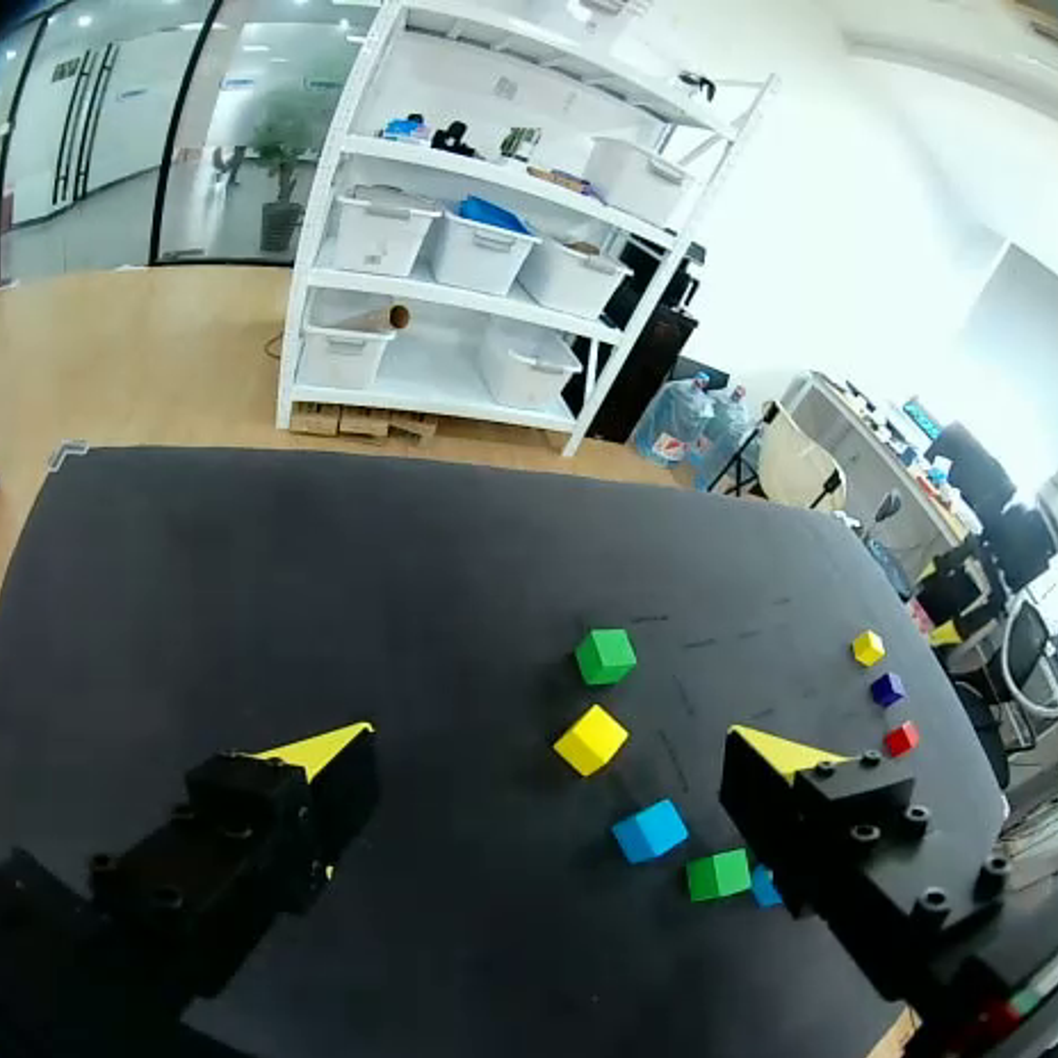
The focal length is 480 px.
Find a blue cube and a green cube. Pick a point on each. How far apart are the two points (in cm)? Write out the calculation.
Blue cube: at (655, 831), depth ≈ 25.1 cm
Green cube: at (605, 655), depth ≈ 33.0 cm
Offset across the image ≈ 10.0 cm
Depth offset = 33.0 − 25.1 = 7.9 cm
Distance = √(offset across the image² + depth offset²) = √(10.0² + 7.9²) = 12.7 cm
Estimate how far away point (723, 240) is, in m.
1.930
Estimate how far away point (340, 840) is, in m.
0.079
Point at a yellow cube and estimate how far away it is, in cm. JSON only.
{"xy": [596, 735], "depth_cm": 28.3}
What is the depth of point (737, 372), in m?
2.565
